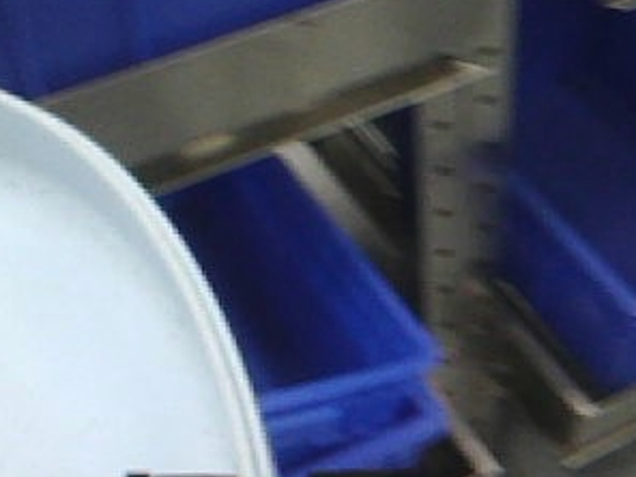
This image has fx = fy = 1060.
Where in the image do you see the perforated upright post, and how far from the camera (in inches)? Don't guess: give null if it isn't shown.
<460, 233>, 37.7 inches
